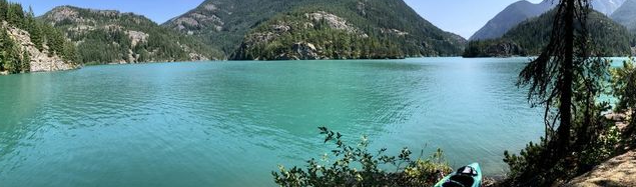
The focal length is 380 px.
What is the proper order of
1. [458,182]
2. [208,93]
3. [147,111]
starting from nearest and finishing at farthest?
[458,182]
[147,111]
[208,93]

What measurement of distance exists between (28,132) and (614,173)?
35.8 m

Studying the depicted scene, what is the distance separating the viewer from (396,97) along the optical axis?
4966 centimetres

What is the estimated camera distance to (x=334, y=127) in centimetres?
3188

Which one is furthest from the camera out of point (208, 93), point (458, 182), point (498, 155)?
point (208, 93)

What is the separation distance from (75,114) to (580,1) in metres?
41.7

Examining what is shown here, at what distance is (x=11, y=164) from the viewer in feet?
67.3

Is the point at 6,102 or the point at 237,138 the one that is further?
the point at 6,102

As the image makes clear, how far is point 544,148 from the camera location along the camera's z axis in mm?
14084

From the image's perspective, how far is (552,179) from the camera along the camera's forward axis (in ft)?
40.7

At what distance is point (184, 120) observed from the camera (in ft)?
114

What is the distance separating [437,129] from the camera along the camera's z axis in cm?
3135

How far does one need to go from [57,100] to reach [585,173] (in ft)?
180

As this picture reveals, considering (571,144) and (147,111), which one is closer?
(571,144)

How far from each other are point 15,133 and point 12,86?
49.3 metres

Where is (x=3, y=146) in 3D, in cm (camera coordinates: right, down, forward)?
(-2173, 369, 2418)

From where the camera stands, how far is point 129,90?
199 feet

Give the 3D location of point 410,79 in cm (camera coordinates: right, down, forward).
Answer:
(1810, -291, 7913)

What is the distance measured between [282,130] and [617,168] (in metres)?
22.5

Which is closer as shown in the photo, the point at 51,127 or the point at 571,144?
the point at 571,144

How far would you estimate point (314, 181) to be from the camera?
10076 millimetres

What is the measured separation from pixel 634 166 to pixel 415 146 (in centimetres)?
1614

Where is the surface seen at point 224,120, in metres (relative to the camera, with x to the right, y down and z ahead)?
(-8.82, 2.51, 34.79)
